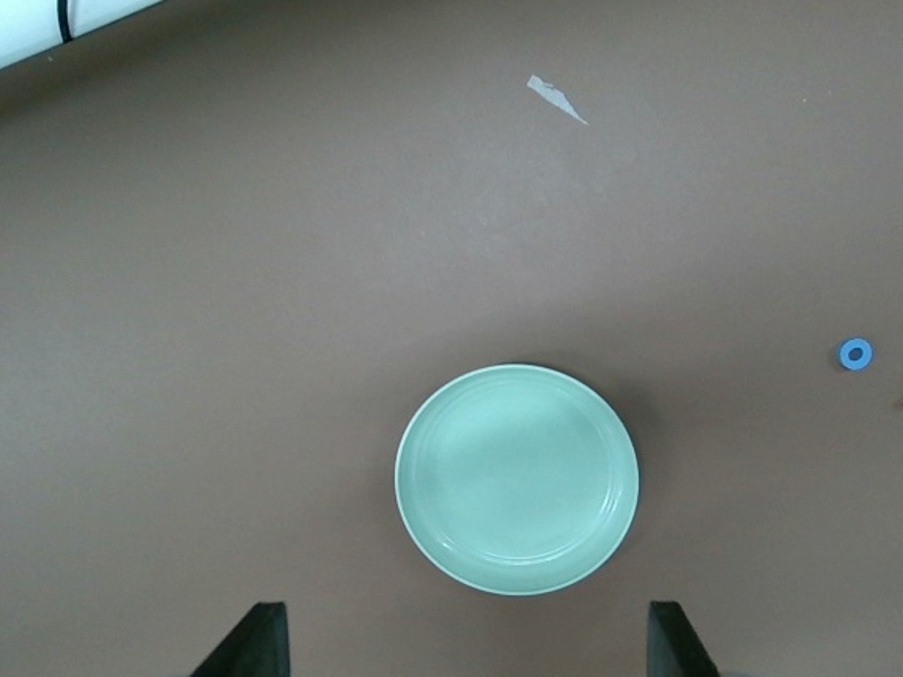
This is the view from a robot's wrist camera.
Seen from the wrist camera, the green plate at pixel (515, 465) is offset from the fingertips by 1.5 centimeters to the right.
Along the tool axis, the green plate sits beyond the tool tip by 34.1 centimeters.
